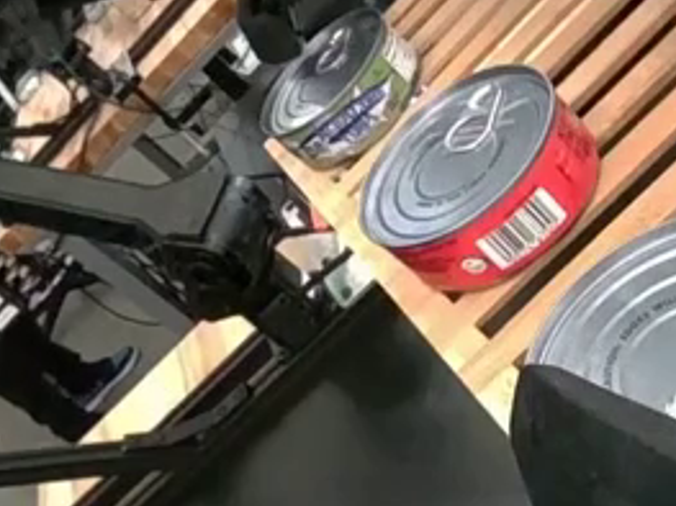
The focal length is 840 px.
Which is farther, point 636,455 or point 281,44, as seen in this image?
point 281,44

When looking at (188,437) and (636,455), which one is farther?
(188,437)

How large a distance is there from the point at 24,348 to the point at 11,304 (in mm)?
121

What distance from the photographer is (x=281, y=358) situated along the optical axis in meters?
0.667

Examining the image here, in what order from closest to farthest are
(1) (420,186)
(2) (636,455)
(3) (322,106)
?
(2) (636,455)
(1) (420,186)
(3) (322,106)

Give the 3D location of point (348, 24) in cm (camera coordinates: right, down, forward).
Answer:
(0.3, -12.6, 47.3)

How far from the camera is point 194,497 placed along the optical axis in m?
0.662

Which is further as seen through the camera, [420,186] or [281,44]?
[281,44]

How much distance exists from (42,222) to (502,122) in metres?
0.423

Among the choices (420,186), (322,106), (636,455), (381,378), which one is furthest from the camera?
(381,378)

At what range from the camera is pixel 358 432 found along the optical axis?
58.4 cm

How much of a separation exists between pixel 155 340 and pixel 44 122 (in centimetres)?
64.2

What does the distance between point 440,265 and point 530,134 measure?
0.054m

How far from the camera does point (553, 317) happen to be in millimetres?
245

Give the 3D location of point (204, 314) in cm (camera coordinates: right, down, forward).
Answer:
(-10.3, 4.7, 63.3)

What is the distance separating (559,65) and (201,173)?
0.308 metres

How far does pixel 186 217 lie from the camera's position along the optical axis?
0.594 m

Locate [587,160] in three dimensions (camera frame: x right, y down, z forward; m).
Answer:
(0.083, -0.032, 0.310)

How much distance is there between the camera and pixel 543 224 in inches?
11.86

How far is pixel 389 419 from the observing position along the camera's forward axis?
57.3 centimetres

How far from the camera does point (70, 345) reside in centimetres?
209.0

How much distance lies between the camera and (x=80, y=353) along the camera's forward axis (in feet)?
6.833

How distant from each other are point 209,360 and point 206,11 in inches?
37.02
